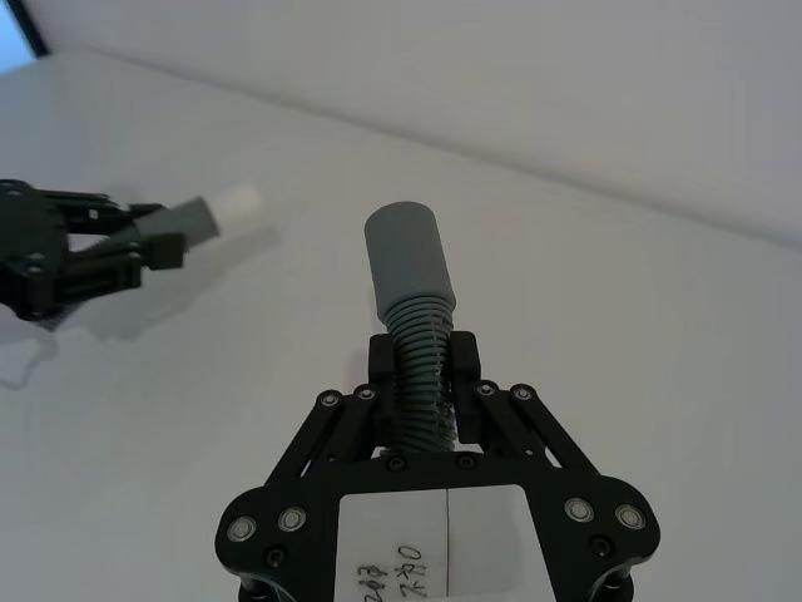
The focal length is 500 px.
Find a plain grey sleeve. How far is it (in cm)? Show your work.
Pixel: (409, 258)
Endpoints: (370, 265), (443, 253)
Apparent size = sqrt((443 - 370)^2 + (265 - 253)^2) = 74 px
Physical size ≈ 2.9 cm
Depth = focal length * physical size / apparent size = 500 * 2.9 / 74 = 19.6 cm
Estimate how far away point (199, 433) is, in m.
0.258
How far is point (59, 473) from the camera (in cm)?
24.7
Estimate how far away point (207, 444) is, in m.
0.254
